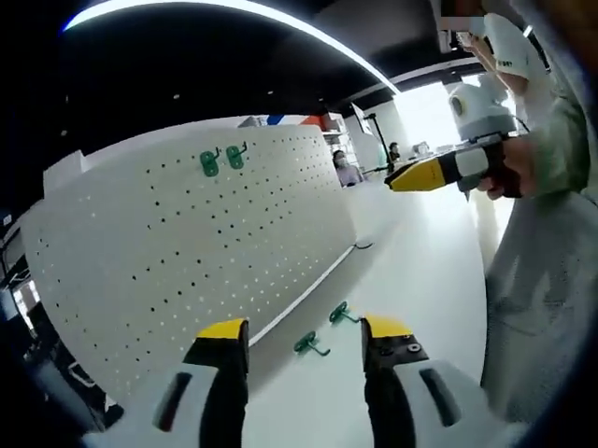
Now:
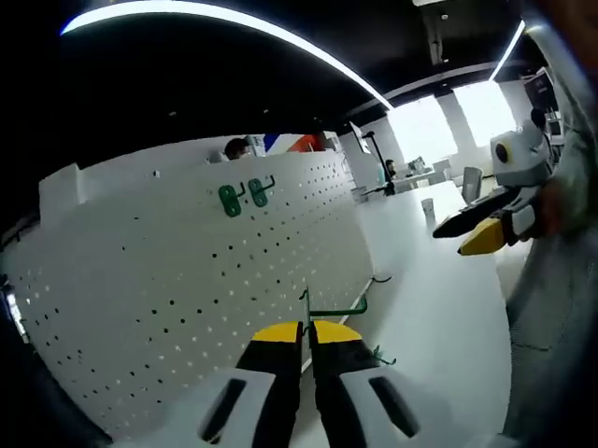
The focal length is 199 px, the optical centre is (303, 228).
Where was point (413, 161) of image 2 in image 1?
[417, 145]
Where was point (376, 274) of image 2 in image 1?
[357, 242]
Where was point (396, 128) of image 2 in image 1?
[402, 112]
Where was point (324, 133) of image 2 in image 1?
[329, 114]
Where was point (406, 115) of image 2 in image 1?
[413, 99]
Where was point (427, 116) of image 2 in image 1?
[434, 101]
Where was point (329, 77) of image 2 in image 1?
[332, 60]
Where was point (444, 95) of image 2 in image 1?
[452, 83]
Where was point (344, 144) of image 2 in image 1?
[348, 125]
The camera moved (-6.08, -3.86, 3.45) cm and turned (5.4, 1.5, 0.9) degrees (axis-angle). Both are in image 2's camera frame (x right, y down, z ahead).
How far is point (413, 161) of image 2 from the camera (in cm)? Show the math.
Same point in image 1: (417, 145)
Lens distortion: too large to triangulate
Depth by eye ≈ 348.0 cm
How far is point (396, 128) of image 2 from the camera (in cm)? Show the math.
Same point in image 1: (402, 112)
Lens distortion: too large to triangulate
Depth by eye ≈ 460.0 cm
